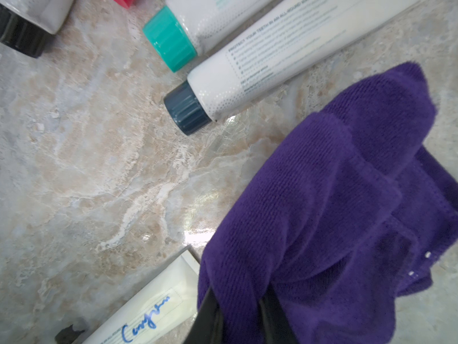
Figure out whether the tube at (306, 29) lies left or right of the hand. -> right
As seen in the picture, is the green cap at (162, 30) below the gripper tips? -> no
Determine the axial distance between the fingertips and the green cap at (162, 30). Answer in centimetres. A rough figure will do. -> roughly 7 centimetres
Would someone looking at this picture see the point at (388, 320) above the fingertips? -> no
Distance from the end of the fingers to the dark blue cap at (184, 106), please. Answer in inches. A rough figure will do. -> roughly 4 inches
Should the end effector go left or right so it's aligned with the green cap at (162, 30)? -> left
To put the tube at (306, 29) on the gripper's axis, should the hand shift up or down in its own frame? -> up
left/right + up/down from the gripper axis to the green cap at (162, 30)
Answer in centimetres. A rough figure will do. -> 5 centimetres left; 11 centimetres up
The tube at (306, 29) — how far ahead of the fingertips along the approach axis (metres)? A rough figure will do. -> roughly 0.08 metres
